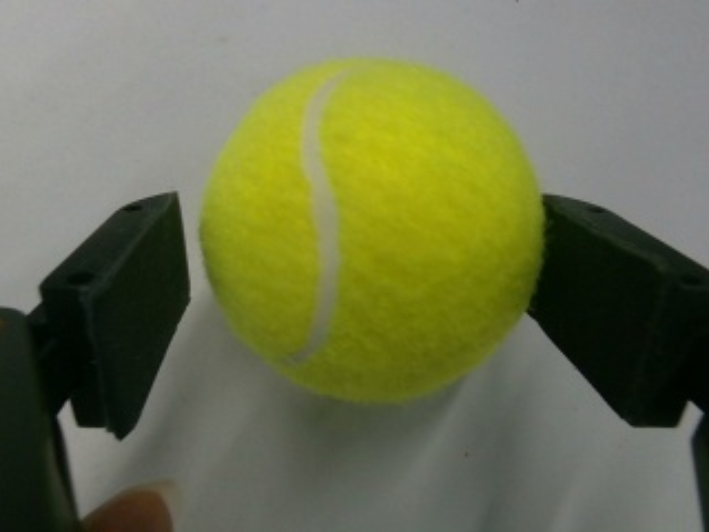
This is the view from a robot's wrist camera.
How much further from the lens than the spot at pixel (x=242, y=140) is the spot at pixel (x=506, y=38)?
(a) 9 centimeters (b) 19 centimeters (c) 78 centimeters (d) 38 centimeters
a
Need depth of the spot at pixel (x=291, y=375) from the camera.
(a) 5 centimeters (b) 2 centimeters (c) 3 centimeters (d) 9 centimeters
d
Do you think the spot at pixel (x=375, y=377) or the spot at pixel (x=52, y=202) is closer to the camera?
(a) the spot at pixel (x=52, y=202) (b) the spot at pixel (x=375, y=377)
b
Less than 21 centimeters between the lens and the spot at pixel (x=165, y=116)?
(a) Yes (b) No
a
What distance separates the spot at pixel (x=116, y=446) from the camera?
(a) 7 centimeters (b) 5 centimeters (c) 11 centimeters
c
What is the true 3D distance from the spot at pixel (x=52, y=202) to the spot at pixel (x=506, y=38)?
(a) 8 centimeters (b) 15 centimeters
b
